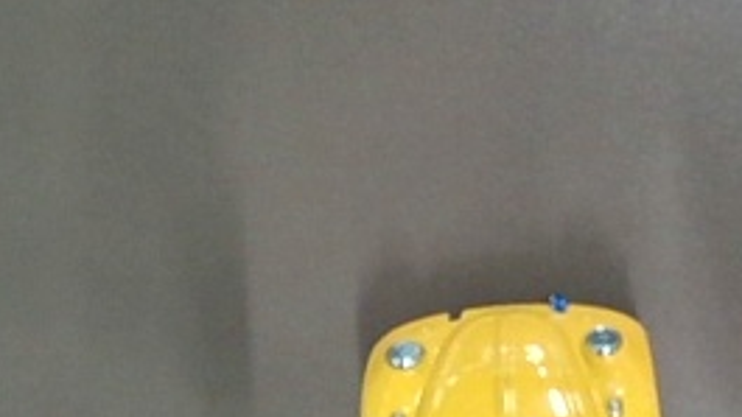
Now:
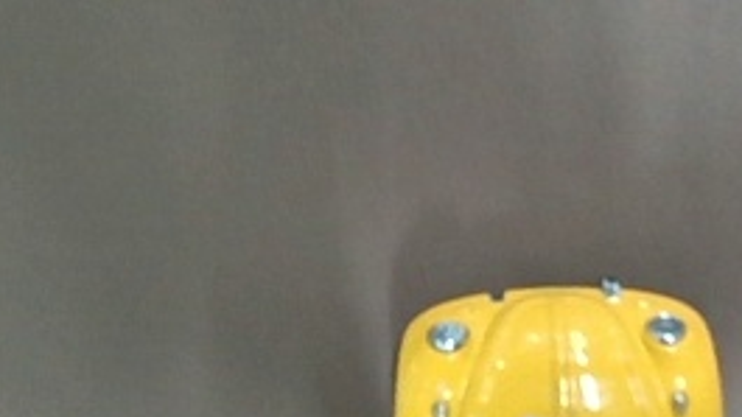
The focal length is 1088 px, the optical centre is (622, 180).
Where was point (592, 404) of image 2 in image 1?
moved
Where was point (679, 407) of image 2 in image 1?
moved
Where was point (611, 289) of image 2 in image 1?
moved
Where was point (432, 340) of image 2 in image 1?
moved
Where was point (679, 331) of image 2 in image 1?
moved
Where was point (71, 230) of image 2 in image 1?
out of view
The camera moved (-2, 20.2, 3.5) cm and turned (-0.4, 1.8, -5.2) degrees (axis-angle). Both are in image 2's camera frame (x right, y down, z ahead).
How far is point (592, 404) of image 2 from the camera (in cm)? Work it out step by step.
In image 1: it moved, so can't triangulate
Depth by eye ≈ 13.8 cm
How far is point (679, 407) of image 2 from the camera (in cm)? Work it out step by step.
In image 1: it moved, so can't triangulate
Depth by eye ≈ 14.4 cm
